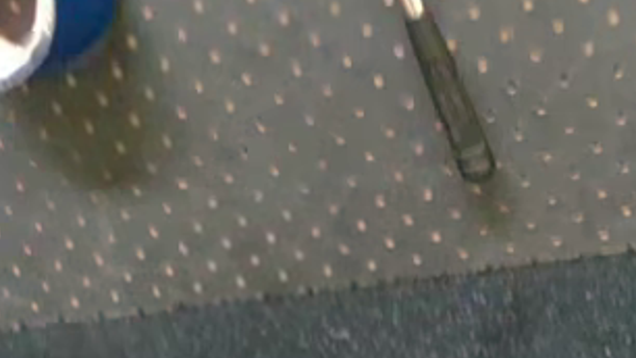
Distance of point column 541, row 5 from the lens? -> 30.0 cm
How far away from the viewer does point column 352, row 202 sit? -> 36.6 cm
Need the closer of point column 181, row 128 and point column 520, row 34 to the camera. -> point column 520, row 34
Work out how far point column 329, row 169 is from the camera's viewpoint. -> 36.0 cm
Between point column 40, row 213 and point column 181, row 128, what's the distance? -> 10.4 cm
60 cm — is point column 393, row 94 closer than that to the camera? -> yes
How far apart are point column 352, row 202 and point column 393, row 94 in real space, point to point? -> 6.5 cm
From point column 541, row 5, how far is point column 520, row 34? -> 1.6 cm
